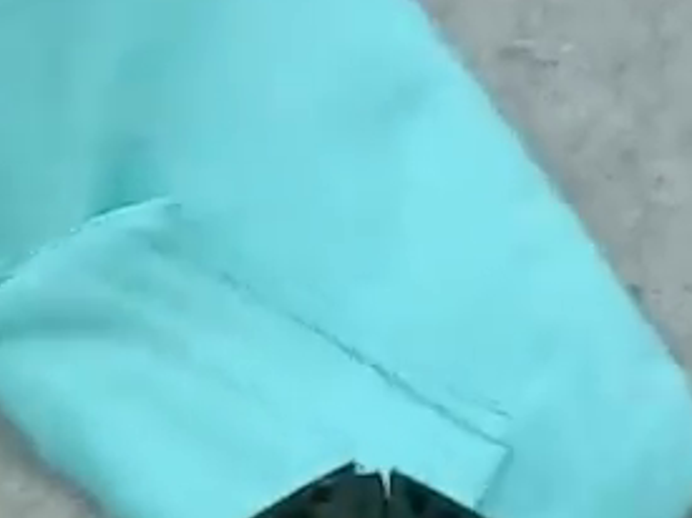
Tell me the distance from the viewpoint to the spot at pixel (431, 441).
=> About 28.5 cm.
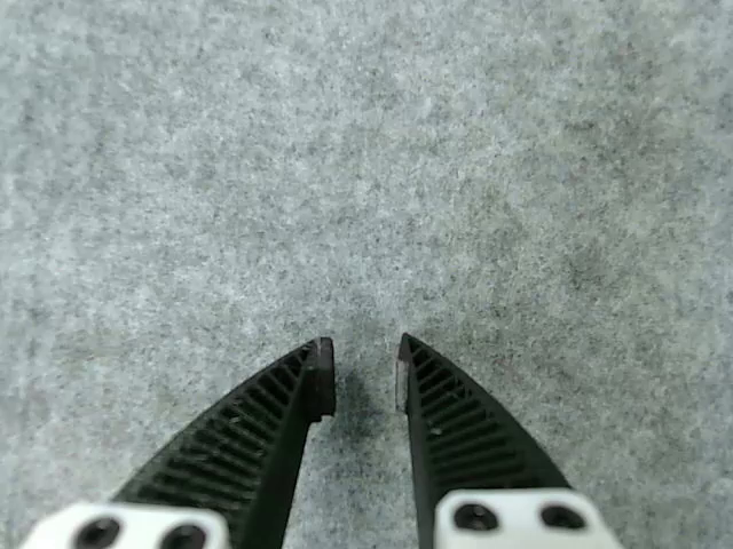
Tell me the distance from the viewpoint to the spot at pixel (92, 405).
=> About 14.1 cm.
